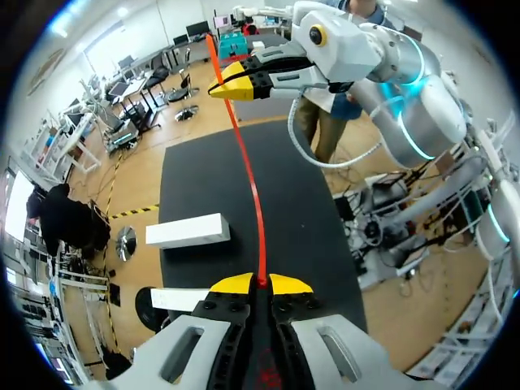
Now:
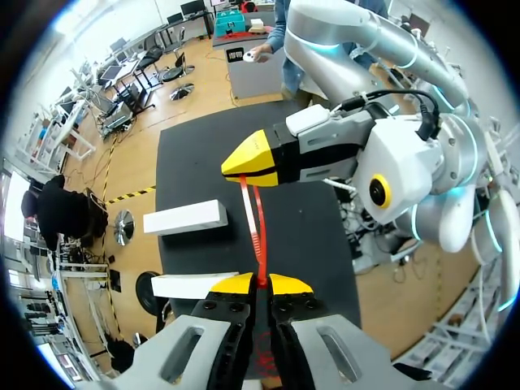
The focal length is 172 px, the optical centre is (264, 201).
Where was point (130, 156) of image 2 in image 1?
[135, 173]
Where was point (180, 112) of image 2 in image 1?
[185, 133]
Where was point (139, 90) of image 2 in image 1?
[145, 109]
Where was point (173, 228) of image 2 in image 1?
[175, 240]
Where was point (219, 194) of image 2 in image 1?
[222, 210]
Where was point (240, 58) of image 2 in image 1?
hidden
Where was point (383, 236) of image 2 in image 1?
[388, 251]
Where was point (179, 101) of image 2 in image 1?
[184, 123]
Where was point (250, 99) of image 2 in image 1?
[253, 121]
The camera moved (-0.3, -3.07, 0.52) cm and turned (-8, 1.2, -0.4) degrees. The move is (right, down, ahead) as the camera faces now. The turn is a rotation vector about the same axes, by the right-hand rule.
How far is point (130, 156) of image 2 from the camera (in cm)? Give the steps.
Match in image 1: (135, 173)
Lens distortion: too large to triangulate
Depth ≈ 159.3 cm
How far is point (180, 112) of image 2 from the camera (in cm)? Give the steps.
Match in image 1: (185, 133)
Lens distortion: too large to triangulate
Depth ≈ 173.4 cm
